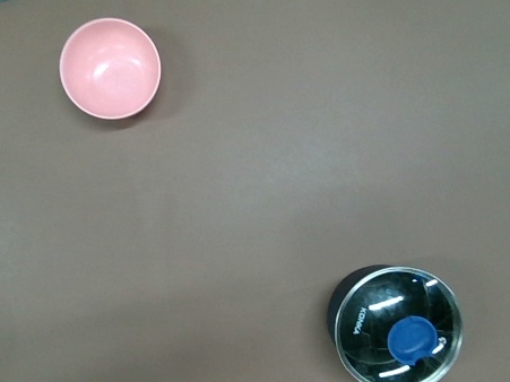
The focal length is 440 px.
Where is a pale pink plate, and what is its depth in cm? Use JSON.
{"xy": [110, 67], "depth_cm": 63.2}
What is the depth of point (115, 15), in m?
0.640
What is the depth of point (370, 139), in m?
0.649
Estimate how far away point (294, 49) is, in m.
0.642
